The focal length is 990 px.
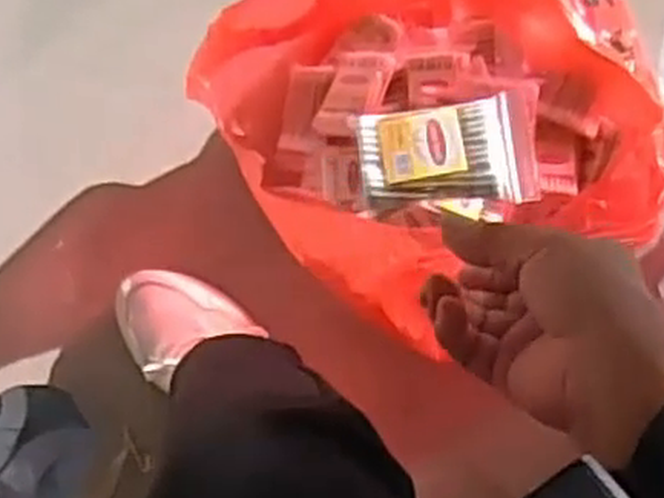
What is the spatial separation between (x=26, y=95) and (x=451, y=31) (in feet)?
1.38

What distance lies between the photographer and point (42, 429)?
427 mm

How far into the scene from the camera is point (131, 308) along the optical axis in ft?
2.83

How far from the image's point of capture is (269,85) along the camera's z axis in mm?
906

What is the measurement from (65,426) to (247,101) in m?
0.52

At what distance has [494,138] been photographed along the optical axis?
530 millimetres

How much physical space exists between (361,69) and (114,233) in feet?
0.90

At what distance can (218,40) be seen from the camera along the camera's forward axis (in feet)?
2.67

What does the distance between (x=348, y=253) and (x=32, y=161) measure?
0.36 m

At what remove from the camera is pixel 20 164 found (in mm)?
988

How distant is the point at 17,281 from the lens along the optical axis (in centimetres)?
93.6

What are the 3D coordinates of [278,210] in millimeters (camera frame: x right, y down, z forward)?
(-42, -30, 813)

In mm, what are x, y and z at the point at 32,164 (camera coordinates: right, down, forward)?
(-283, -79, 989)

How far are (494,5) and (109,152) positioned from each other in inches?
16.02

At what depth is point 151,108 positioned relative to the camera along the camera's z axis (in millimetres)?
1004

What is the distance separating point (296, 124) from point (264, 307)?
16.6cm

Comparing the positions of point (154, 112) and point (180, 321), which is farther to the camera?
point (154, 112)

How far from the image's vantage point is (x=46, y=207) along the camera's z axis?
98.1 cm

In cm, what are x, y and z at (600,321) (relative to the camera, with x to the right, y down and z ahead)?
(9.6, 2.6, 34.8)
